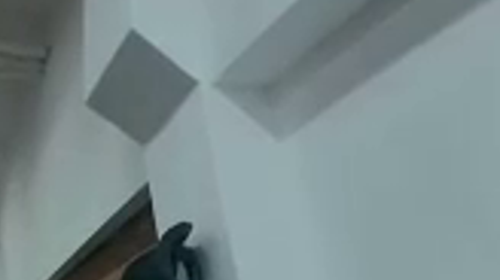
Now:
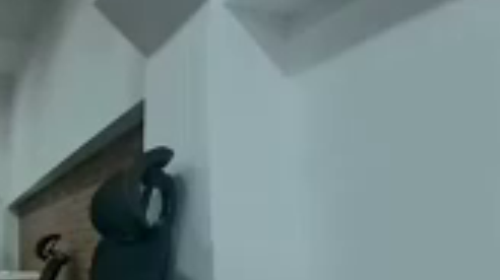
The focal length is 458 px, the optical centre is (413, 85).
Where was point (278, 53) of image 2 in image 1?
[269, 120]
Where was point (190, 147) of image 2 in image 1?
[204, 219]
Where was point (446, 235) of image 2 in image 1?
[449, 249]
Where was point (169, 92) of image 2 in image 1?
[170, 174]
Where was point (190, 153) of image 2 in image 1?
[206, 225]
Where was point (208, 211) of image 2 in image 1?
[234, 275]
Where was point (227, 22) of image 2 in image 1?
[218, 101]
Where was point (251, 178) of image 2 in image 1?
[266, 235]
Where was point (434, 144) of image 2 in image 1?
[423, 173]
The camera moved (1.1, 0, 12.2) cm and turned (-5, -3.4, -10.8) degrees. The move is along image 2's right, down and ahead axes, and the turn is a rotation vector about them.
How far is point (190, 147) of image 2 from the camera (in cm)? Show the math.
Match in image 1: (204, 219)
Lens distortion: too large to triangulate
Depth by eye ≈ 91.8 cm
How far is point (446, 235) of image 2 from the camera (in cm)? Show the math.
Match in image 1: (449, 249)
Lens distortion: too large to triangulate
Depth by eye ≈ 72.1 cm
